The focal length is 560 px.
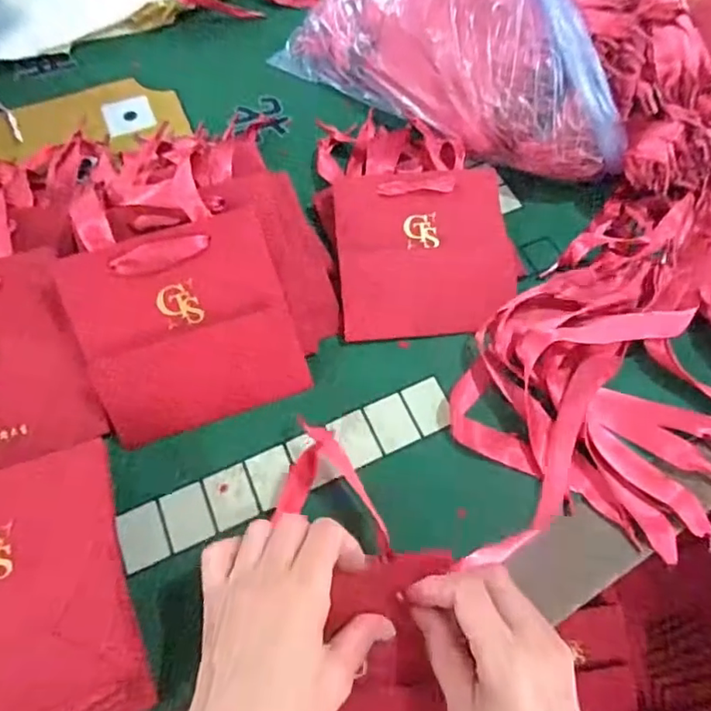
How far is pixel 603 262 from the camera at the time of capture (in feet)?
1.477

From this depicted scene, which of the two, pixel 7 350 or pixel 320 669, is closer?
pixel 320 669

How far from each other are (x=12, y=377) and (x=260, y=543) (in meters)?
0.227

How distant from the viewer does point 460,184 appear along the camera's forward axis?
46.7 centimetres

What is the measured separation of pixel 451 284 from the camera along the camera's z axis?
0.450m

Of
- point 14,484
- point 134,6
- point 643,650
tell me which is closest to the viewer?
point 14,484

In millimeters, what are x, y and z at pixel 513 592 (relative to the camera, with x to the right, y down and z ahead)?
(88, 130, 313)

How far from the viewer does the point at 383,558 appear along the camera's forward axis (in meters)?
0.358

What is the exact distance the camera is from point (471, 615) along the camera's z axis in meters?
0.300

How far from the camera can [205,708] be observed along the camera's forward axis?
0.271 meters

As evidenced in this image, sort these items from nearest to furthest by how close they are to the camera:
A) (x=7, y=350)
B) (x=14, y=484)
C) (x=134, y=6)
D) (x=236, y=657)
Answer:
(x=236, y=657), (x=14, y=484), (x=7, y=350), (x=134, y=6)

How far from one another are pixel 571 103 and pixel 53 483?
471 millimetres

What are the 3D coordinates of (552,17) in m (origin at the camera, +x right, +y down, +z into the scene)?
(0.164, -0.281, 0.447)

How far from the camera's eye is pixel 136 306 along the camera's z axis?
0.392 m

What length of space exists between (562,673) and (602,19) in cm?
47.9

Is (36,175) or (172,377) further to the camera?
(36,175)

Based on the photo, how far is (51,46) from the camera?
573 millimetres

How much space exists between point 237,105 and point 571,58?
1.030 ft

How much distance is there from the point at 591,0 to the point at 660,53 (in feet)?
0.238

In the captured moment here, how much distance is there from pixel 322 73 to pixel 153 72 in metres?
0.172

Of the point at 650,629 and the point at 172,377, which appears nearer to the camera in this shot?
the point at 172,377

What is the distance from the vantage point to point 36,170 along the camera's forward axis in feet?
1.550

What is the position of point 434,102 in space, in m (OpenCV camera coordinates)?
(0.073, -0.231, 0.499)
